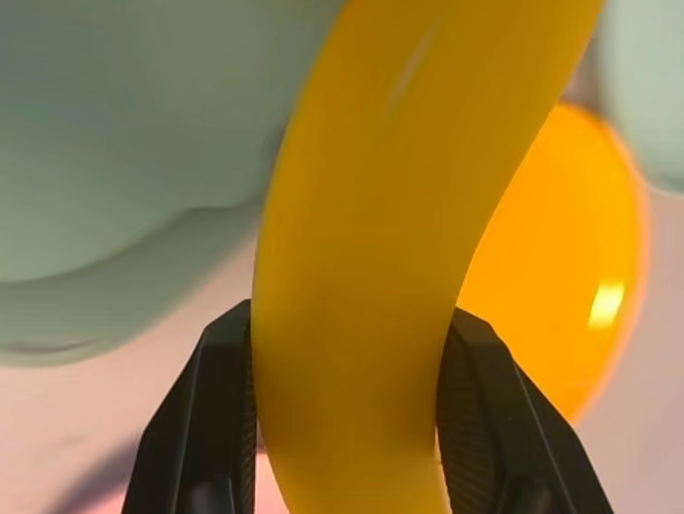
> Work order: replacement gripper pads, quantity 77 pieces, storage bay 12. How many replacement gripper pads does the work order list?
The work order lists 77 pieces.
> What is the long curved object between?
It is between the two black gripper fingers.
> Compare the banana @ x=386, y=270 with the surface at x=54, y=310: which one is closer to the camera?
banana @ x=386, y=270
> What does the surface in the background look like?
It is a pale, pinkish surface, rather blurry in this view.
> Checking: how far is the surface at x=549, y=477 from my camera right now (inches)? Number only.
3.2
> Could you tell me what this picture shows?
A close-up of a long, curved yellow object, like a banana, between two black gripper fingers, with a rounded orange object and pale green items blurred behind it.
